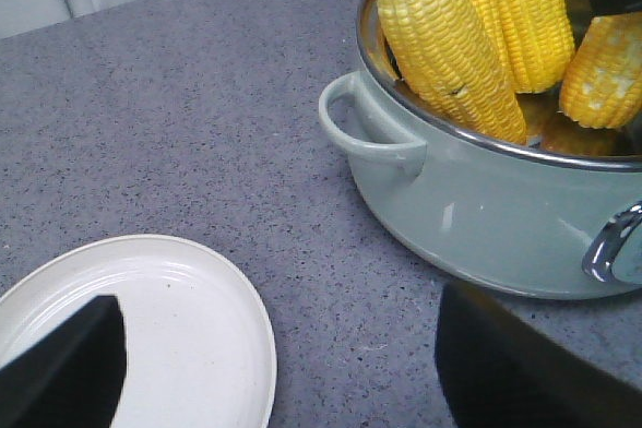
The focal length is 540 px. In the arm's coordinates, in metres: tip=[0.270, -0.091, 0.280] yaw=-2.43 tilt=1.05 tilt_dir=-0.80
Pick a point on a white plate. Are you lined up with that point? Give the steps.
White plate: pixel (197, 402)
Going straight down, the gripper lands: below the image
Gap right in the image ≈ -0.066 m
Gap up in the image ≈ 0.052 m
Image right, in the arm's axes = (cos(yaw), sin(yaw)) = (cos(-2.43), sin(-2.43)) = (-0.757, -0.653)
Image up, in the arm's axes = (-sin(yaw), cos(yaw)) = (0.653, -0.757)
Move = gap right * image right + gap up * image up = -0.066 * (-0.757, -0.653) + 0.052 * (0.653, -0.757) = (0.084, 0.004) m
Target = tip + move = (0.270, -0.091) + (0.084, 0.004) = (0.354, -0.087) m
Length of the move = sqrt(0.084^2 + 0.004^2) = 0.084 m
Lined up (within 0.02 m)? 0.084 >= 0.02, so no
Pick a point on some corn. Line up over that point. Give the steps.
Corn: pixel (447, 56)
Going straight down, the gripper lands: below the image
Gap right in the image ≈ 0.080 m
Gap up in the image ≈ 0.169 m
Image right, in the arm's axes = (cos(yaw), sin(yaw)) = (cos(-2.43), sin(-2.43)) = (-0.757, -0.653)
Image up, in the arm's axes = (-sin(yaw), cos(yaw)) = (0.653, -0.757)
Move = gap right * image right + gap up * image up = 0.080 * (-0.757, -0.653) + 0.169 * (0.653, -0.757) = (0.050, -0.180) m
Target = tip + move = (0.270, -0.091) + (0.050, -0.180) = (0.320, -0.271) m
Length of the move = sqrt(0.050^2 + (-0.180)^2) = 0.187 m
Lined up before moving (within 0.02 m)? 0.187 >= 0.02, so no
